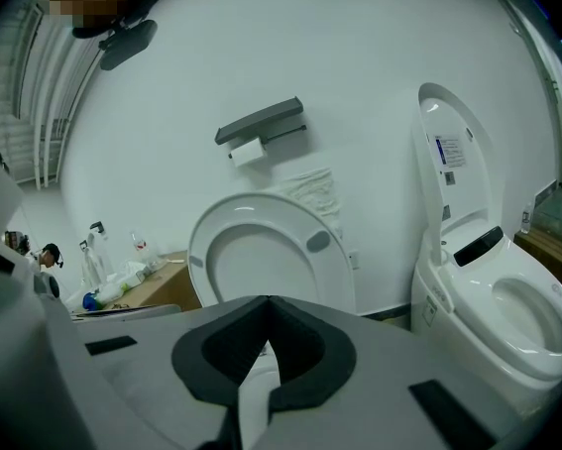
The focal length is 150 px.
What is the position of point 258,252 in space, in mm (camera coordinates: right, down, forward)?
(-42, 51, 273)

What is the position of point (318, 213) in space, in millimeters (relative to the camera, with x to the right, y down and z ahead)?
(66, -20, 258)

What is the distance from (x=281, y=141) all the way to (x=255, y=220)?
13.59 inches

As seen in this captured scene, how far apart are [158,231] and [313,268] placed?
2.762ft

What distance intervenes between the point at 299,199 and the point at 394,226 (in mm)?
471

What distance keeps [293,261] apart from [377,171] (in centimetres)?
43.2

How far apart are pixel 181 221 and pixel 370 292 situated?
0.937m

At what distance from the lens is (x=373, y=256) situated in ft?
1.804

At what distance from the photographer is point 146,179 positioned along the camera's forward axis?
582 mm

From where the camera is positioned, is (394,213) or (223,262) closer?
(223,262)

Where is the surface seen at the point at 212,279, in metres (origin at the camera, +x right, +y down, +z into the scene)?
(-0.158, 0.127, 0.319)

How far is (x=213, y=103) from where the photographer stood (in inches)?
16.90

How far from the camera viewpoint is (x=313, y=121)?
1.397 ft

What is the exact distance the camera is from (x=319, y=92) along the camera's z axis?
0.386 m

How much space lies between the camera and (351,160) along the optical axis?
1.486ft

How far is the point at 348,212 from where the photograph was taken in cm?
51.3

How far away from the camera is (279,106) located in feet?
1.269

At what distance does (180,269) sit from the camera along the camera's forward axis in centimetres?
47.5

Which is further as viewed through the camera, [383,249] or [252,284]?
[383,249]

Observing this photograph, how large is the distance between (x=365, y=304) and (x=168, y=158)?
113.2 centimetres

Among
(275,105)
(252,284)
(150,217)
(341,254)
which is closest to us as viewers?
(341,254)

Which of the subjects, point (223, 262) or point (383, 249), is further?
point (383, 249)

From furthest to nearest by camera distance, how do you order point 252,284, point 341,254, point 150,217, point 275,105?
1. point 150,217
2. point 275,105
3. point 252,284
4. point 341,254
